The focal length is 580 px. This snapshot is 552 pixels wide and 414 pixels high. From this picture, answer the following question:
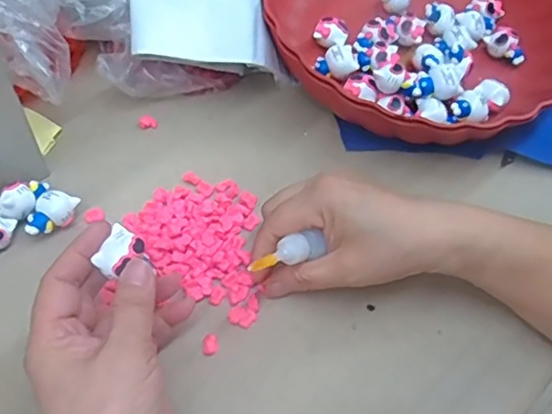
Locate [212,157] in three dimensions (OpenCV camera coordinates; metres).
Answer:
(-0.047, -0.036, 0.427)

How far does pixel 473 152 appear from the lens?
435 millimetres

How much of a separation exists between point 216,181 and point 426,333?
17.5 centimetres

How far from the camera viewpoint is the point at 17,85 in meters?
0.420

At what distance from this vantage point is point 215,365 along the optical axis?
1.107 ft

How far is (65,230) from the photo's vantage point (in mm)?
378

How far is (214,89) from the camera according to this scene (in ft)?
1.512

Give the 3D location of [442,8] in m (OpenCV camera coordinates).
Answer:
(0.140, -0.167, 0.489)

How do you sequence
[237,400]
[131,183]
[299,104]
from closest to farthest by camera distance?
1. [237,400]
2. [131,183]
3. [299,104]

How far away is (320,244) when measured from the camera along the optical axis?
343mm

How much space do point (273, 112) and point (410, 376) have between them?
0.730 feet

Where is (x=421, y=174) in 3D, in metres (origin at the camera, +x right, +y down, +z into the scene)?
(0.108, -0.024, 0.434)

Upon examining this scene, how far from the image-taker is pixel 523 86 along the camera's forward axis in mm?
471

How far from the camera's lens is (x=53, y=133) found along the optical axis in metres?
0.428

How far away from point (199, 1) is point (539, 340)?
1.055 ft

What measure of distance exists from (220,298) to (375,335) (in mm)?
97

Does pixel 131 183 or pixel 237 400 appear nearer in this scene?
pixel 237 400

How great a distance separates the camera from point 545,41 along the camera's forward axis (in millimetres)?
471

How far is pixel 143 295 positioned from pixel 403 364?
159mm

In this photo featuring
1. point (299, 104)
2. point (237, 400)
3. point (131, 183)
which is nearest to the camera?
point (237, 400)

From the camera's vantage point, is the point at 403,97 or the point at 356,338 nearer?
the point at 356,338

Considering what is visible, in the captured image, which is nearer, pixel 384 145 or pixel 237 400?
pixel 237 400

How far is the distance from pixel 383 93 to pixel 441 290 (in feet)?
0.494
